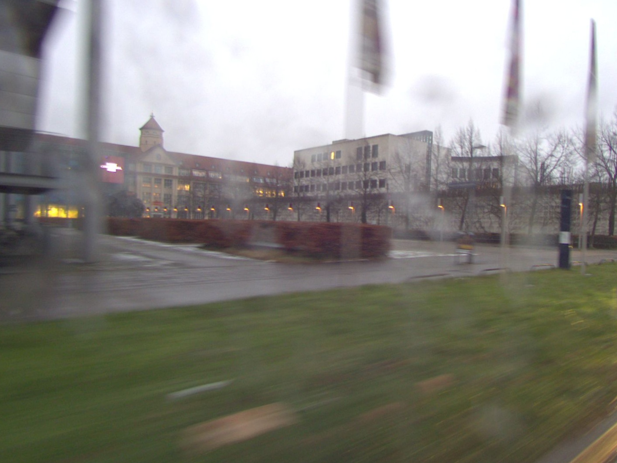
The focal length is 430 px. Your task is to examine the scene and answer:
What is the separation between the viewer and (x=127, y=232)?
30.1 metres

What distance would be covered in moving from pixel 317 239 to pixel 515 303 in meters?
8.77

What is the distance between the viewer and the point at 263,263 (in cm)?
1360

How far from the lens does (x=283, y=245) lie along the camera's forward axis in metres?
15.8

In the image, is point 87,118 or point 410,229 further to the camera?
point 410,229

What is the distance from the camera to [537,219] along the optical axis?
4836 centimetres

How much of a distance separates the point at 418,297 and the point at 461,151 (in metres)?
41.5

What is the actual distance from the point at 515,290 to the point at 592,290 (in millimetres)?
1756

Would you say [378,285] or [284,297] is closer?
[284,297]

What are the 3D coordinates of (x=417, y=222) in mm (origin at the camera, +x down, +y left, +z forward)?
(-1277, -16018, 62441)

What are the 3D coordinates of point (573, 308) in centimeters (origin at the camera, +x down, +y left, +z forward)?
(129, -457, 718)

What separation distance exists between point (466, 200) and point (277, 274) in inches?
1557

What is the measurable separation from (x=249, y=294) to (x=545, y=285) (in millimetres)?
7102

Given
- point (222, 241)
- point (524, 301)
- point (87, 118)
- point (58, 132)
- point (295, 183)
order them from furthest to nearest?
1. point (295, 183)
2. point (222, 241)
3. point (87, 118)
4. point (58, 132)
5. point (524, 301)

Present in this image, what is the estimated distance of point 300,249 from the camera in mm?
15083

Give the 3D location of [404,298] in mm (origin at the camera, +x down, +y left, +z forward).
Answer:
(1164, -1732, 7703)

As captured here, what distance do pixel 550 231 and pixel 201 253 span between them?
143 feet

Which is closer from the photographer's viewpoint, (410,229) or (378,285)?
(378,285)

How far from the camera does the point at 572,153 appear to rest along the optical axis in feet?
116

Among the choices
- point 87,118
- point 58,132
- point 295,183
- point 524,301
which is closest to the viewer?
point 524,301

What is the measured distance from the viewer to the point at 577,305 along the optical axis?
7379mm

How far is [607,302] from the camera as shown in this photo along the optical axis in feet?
25.9

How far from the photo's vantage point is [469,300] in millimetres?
7661
